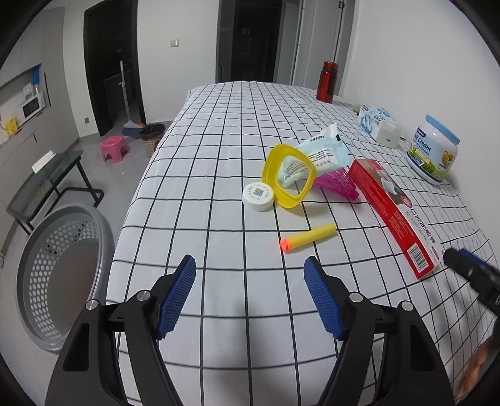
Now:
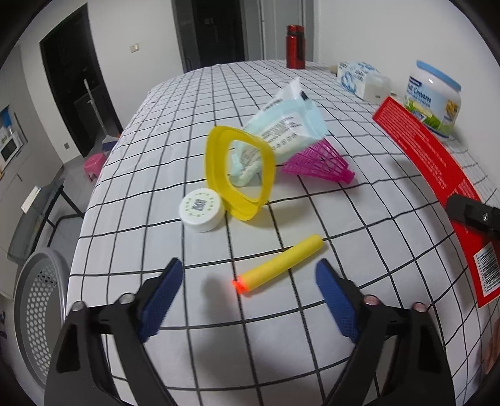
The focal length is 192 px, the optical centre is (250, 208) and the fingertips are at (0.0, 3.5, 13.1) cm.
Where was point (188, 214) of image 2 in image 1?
[250, 196]
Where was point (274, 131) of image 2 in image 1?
[316, 156]
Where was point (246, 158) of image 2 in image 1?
[291, 169]
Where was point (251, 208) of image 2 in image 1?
[291, 201]
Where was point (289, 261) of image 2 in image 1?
[314, 236]
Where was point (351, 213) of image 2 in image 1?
[354, 218]
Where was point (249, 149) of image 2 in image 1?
[296, 164]
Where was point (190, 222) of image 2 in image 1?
[252, 202]
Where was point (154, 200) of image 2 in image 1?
[217, 184]
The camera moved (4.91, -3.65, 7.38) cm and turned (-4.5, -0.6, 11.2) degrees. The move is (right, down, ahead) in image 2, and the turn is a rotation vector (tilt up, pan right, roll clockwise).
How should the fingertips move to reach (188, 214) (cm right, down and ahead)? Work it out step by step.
In image 1: (250, 196)
Lens distortion: small
Corrected for the turn = (250, 196) rotated by (4.5, 0.6, -11.2) degrees = (248, 181)
Parallax in x = 248 − 188 = 60 px
Pixels from centre = 248 − 250 = -2 px
Depth = (focal length × move right − pixels from centre × move ahead) ÷ parallax = (192 × 4.91 − (-2) × 7.38) ÷ 60 = (942.72 − (-14.76)) ÷ 60 = 957.48 ÷ 60 = 16.0 cm
Right of the camera ≈ -5.4 cm
Down from the camera ≈ 0.5 cm
Offset = (right, down, depth) − fingertips = (-5.4, 0.5, 16.0) − (0.0, 3.5, 13.1) = (-5.4, -3.0, 2.9) cm
Between the fingers? no
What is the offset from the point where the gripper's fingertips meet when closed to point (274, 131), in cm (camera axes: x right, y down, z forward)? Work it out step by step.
In image 1: (316, 156)
Lens distortion: too large to triangulate
Estimated depth ≈ 13.8 cm
Right of the camera ≈ 1.9 cm
Down from the camera ≈ -5.9 cm
Offset = (right, down, depth) − fingertips = (1.9, -5.9, 13.8) − (0.0, 3.5, 13.1) = (1.9, -9.4, 0.7) cm
Between the fingers? no
